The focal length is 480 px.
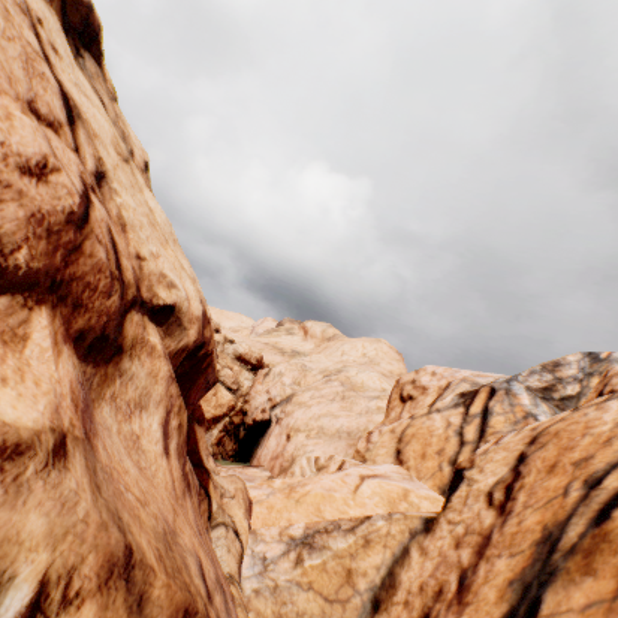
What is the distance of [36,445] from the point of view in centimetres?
296

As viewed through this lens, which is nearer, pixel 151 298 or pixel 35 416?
pixel 35 416

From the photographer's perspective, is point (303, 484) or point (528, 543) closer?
point (528, 543)

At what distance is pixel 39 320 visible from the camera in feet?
11.9

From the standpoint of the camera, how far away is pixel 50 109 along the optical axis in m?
5.21

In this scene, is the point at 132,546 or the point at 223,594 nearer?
the point at 132,546

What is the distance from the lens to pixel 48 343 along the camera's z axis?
3.65 meters

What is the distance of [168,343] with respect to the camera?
730 cm

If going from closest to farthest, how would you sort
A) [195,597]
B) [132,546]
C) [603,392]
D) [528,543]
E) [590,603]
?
[132,546] < [195,597] < [590,603] < [528,543] < [603,392]

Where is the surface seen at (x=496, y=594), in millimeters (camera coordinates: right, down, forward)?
(3691, 5679, 9244)

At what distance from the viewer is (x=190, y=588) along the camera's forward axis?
14.2 ft

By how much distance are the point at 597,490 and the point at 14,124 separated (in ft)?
35.3

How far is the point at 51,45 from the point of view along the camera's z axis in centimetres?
665

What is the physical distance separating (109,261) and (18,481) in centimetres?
287

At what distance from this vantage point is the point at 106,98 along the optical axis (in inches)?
383

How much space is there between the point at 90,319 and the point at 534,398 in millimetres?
21605

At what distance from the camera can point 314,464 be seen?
90.4 feet

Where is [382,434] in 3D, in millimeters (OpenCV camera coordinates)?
(4274, 7469, 27782)

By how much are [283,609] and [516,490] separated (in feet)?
25.4

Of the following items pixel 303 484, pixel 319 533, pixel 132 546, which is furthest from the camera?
pixel 303 484

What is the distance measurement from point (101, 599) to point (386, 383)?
1357 inches

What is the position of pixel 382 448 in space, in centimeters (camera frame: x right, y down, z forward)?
(410, 791, 2657)

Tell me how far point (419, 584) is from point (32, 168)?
13.1 m
